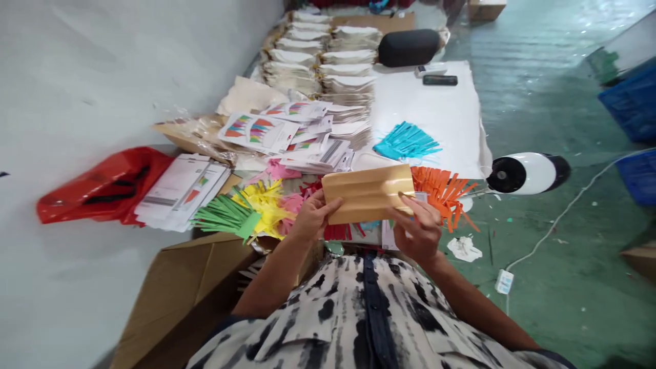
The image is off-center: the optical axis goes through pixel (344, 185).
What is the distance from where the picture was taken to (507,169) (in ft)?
2.416

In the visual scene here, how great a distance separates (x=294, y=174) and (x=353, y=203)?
1.356ft

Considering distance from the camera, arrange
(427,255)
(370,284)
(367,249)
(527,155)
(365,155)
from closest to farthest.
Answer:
(427,255), (370,284), (367,249), (365,155), (527,155)

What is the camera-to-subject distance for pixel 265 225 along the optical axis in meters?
0.573

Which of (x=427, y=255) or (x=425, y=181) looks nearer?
(x=427, y=255)

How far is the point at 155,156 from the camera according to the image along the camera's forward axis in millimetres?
632

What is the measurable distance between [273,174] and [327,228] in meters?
0.358

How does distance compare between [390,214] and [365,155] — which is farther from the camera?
[365,155]

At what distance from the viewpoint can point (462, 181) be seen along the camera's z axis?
2.034ft

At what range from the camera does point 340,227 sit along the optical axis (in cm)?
58.2

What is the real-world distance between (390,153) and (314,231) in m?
0.518

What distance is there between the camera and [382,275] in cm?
37.4

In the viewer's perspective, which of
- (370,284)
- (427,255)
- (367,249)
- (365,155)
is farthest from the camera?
(365,155)

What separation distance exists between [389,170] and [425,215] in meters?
0.123

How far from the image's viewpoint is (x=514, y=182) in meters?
0.713

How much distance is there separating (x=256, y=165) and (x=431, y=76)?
102.1cm

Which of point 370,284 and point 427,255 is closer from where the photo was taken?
point 427,255

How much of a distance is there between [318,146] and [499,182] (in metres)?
0.900

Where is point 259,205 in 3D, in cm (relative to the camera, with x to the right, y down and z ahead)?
(-30.3, 9.5, 57.1)

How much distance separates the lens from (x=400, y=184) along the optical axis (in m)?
0.301

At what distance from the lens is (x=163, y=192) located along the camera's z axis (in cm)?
58.8

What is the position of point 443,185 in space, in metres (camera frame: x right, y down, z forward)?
(0.379, -0.001, 0.617)

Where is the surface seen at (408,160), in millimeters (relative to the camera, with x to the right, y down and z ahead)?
(260, -134, 650)
